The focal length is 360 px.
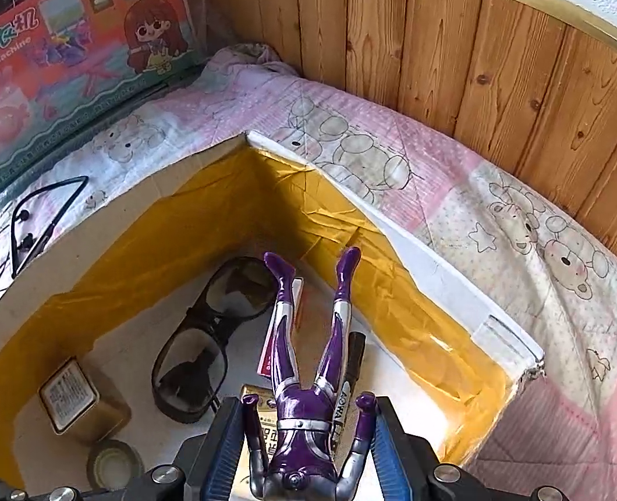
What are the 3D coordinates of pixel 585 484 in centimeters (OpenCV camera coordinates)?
(21.9, 16.7, 16.9)

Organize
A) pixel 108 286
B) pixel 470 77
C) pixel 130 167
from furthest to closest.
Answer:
1. pixel 130 167
2. pixel 470 77
3. pixel 108 286

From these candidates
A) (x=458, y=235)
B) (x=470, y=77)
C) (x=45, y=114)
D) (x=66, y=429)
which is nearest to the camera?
(x=66, y=429)

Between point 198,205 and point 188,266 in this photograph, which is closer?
point 198,205

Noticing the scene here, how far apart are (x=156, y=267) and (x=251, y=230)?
0.277 ft

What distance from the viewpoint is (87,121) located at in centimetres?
54.0

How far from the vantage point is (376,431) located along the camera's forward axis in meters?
0.099

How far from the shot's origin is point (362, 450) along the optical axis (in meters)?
0.098

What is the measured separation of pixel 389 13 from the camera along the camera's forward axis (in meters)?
0.367

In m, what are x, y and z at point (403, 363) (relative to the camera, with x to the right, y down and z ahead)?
(0.067, 0.078, 0.237)

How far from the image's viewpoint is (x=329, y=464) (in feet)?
0.309

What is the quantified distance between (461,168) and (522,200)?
79 mm

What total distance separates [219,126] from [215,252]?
246mm

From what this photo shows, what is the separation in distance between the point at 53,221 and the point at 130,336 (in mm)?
215

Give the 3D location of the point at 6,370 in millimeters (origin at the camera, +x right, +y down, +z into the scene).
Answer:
(-215, 73, 176)

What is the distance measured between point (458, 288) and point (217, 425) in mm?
119

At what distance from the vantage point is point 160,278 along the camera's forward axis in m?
0.256

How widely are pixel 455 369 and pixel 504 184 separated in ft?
0.875

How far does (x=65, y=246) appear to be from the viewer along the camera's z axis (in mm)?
185

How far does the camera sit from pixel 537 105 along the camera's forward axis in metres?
0.305

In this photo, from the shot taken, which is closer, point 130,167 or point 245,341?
point 245,341

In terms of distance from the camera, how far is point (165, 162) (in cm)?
41.5

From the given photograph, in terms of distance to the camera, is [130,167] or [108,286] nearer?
[108,286]
